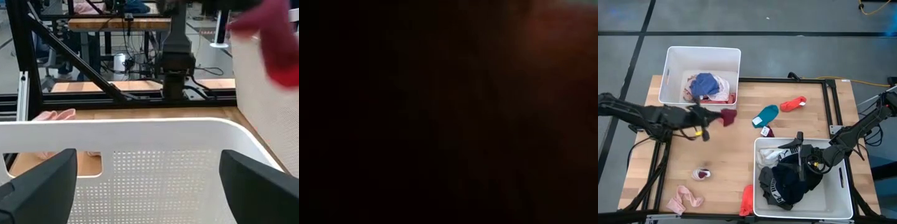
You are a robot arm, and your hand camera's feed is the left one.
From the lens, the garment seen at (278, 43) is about 324 millimetres away.
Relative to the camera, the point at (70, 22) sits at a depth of 1857 millimetres.
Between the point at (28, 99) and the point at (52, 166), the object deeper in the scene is the point at (28, 99).
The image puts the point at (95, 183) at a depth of 222 millimetres.
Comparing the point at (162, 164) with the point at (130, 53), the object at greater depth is the point at (130, 53).
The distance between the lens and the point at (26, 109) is 593 millimetres.
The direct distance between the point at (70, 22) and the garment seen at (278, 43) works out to 1785 millimetres.
